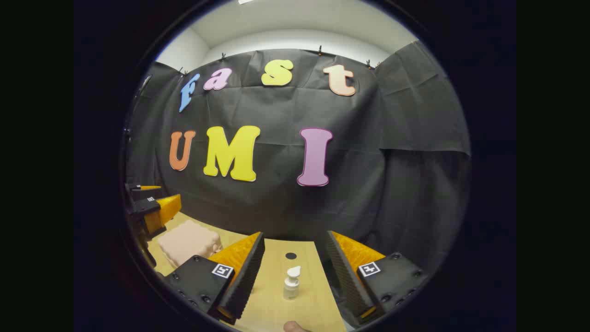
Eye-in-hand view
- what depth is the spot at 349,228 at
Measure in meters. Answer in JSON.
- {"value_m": 0.781}
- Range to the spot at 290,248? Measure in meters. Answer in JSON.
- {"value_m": 0.732}
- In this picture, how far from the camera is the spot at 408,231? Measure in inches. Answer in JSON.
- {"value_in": 23.3}
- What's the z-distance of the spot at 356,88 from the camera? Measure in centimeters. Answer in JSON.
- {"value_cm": 67.2}
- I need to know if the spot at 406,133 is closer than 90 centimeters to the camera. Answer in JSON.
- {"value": true}
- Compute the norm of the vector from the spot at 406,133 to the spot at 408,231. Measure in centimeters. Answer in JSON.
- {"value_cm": 58.5}
